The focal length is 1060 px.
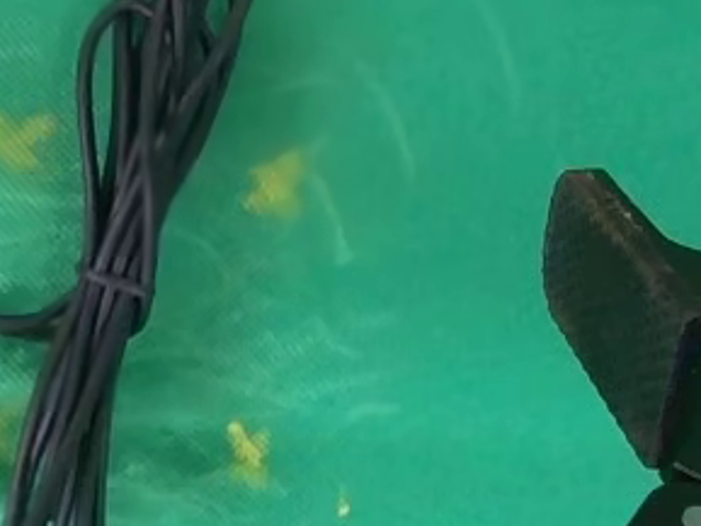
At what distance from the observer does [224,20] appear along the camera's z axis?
211 millimetres

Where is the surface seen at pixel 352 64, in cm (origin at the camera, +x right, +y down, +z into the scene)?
(0.0, -4.3, 23.1)

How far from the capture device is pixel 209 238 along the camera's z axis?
0.226m

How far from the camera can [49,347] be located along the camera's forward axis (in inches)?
8.20

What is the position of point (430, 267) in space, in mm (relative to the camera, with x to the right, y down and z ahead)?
(17, 0, 248)

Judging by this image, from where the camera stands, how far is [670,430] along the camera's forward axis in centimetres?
12.9

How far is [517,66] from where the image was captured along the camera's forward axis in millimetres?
247

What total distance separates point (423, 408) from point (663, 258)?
0.417 ft

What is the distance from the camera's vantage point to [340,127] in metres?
0.233

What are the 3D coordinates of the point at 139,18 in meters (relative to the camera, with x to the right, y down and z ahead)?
(-0.042, -0.049, 0.206)

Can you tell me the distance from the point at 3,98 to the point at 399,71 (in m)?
0.087

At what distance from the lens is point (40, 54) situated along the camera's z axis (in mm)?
203

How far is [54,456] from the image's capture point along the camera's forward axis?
20.7cm

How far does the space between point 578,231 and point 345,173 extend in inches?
3.65

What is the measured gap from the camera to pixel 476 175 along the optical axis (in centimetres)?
24.8
